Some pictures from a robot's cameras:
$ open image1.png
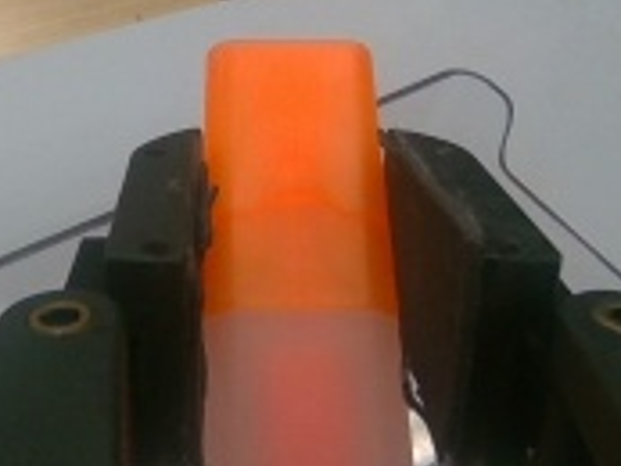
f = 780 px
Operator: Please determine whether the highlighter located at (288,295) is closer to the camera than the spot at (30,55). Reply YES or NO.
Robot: YES
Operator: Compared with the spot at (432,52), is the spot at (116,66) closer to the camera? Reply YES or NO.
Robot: YES
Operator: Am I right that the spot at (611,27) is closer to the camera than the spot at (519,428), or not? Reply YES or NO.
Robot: NO
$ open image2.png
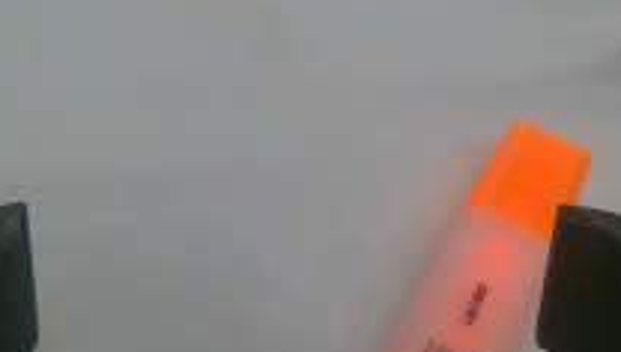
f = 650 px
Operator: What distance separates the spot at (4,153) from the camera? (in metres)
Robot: 0.170
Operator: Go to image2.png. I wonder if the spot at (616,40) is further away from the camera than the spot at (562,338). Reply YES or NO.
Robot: YES
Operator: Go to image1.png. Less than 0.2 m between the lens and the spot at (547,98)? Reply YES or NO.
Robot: NO
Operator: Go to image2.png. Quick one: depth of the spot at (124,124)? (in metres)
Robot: 0.186
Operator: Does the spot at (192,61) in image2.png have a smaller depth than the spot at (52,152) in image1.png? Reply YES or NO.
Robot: YES
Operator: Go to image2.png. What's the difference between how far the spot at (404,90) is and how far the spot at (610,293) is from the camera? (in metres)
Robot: 0.128
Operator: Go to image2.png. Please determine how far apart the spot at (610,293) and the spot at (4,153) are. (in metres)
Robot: 0.149
